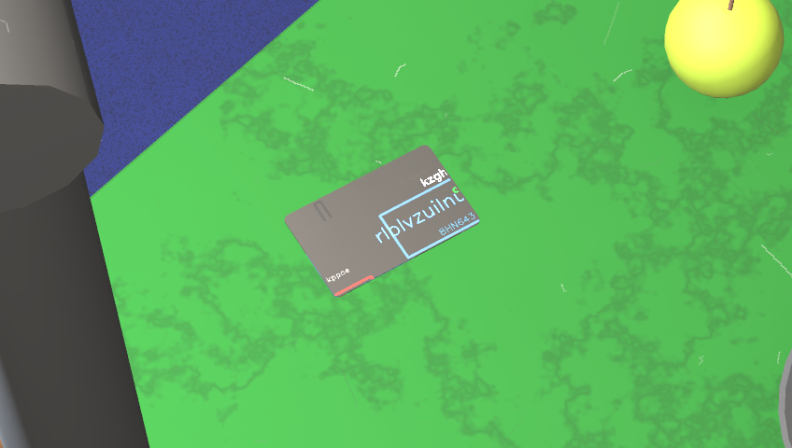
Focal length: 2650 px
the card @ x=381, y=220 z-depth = 1.34 metres.
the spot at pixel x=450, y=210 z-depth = 1.35 metres.
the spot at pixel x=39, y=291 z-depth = 0.79 metres.
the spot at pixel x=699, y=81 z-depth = 1.35 metres.
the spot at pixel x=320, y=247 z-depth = 1.34 metres.
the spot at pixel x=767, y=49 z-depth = 1.34 metres.
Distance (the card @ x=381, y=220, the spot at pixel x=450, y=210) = 0.04 metres.
